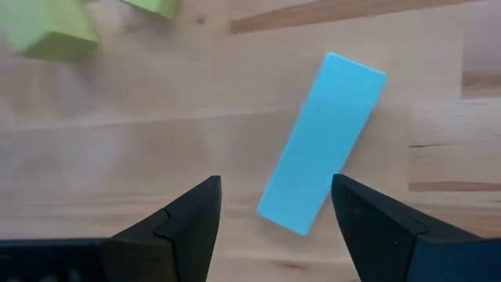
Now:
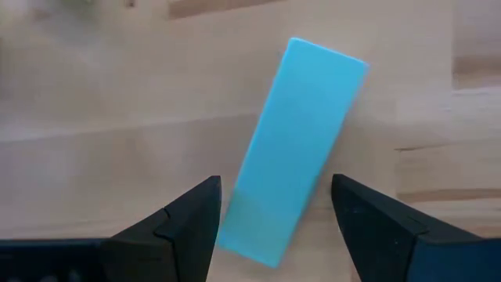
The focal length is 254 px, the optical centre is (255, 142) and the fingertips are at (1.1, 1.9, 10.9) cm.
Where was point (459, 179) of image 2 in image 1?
[463, 174]
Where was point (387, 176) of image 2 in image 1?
[401, 168]
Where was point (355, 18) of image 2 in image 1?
[380, 37]
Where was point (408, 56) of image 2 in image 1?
[423, 70]
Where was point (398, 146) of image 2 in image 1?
[412, 143]
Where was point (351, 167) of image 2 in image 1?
[371, 158]
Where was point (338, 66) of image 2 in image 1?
[364, 76]
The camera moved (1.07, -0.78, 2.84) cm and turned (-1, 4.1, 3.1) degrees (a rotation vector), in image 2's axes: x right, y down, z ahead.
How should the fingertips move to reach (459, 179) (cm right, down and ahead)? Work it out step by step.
In image 1: (463, 174)
Lens distortion: small
With the camera's turn undone = (463, 174) rotated by (1, -4.1, -3.1) degrees = (435, 158)
Parallax in x = 435 − 459 = -24 px
Pixels from centre = 435 − 255 = 180 px
Depth = (focal length × move right − pixels from centre × move ahead) / parallax = (254 × 1.07 − 180 × 2.84) / (-24) = (271.78 − 511.2) / (-24) = -239.42 / (-24) = 10.0 cm
Right of the camera = (x − centre x) × depth / focal length = (459 − 255) × 10.0 / 254 = 8.0 cm
Down from the camera = (y − centre y) × depth / focal length = (179 − 142) × 10.0 / 254 = 1.5 cm
Offset = (right, down, depth) − fingertips = (8.0, 1.5, 10.0) − (1.1, 1.9, 10.9) = (6.9, -0.4, -0.9) cm
Between the fingers? no
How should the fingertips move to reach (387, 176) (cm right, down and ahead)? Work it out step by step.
In image 1: (401, 168)
Lens distortion: small
With the camera's turn undone = (401, 168) rotated by (1, -4.1, -3.1) degrees = (379, 156)
Parallax in y = 156 − 176 = -20 px
Pixels from centre = 156 − 142 = 14 px
Depth = (focal length × move down − pixels from centre × move ahead) / parallax = (254 × (-0.78) − 14 × 2.84) / (-20) = (-198.12 − 39.76) / (-20) = -237.88 / (-20) = 11.9 cm
Right of the camera = (x − centre x) × depth / focal length = (387 − 255) × 11.9 / 254 = 6.2 cm
Down from the camera = (y − centre y) × depth / focal length = (176 − 142) × 11.9 / 254 = 1.6 cm
Offset = (right, down, depth) − fingertips = (6.2, 1.6, 11.9) − (1.1, 1.9, 10.9) = (5.1, -0.3, 1.0) cm
Between the fingers? no
